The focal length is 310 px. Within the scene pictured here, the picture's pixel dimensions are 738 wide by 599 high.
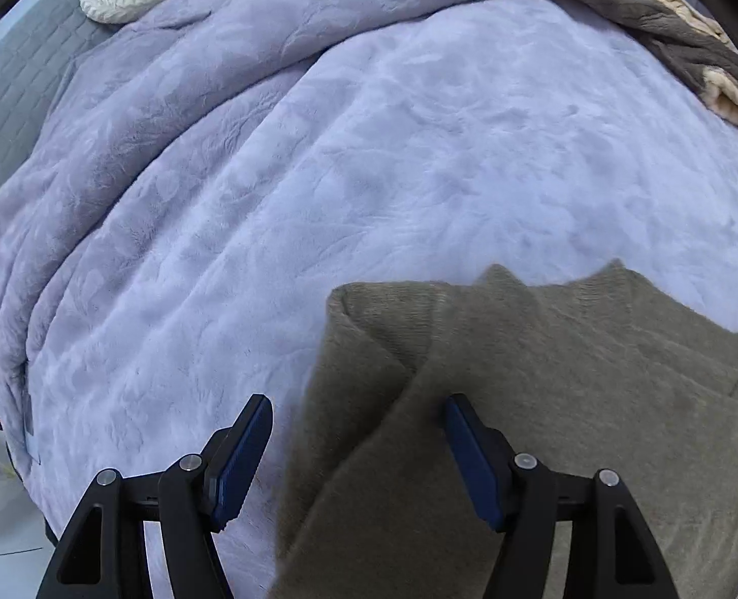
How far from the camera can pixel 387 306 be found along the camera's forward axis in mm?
132

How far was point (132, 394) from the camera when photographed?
16.4 centimetres

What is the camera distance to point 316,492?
114mm

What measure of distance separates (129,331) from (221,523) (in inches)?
7.54

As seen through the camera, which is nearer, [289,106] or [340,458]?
[340,458]

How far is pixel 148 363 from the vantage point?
166 mm

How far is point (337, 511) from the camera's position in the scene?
107mm

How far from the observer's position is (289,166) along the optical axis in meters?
0.18

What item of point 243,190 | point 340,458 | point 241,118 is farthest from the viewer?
point 241,118

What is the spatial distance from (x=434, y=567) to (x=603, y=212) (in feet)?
0.62

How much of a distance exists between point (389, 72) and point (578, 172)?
0.14 metres

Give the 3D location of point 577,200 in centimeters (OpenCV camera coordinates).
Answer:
(10.6, -5.2, 12.8)

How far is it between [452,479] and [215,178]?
0.23 metres

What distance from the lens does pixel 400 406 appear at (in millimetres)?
116

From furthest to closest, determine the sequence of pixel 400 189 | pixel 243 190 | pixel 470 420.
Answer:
pixel 243 190
pixel 400 189
pixel 470 420

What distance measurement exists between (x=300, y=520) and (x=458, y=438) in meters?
0.08

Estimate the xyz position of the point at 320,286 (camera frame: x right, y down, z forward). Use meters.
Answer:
(-0.024, -0.006, 0.150)

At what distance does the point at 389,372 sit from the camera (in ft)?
0.40

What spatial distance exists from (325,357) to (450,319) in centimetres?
5.3

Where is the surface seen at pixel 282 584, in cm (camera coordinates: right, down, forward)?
(-4.1, 13.7, 9.9)

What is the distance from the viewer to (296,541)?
10.7cm

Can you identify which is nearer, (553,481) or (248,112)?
(553,481)
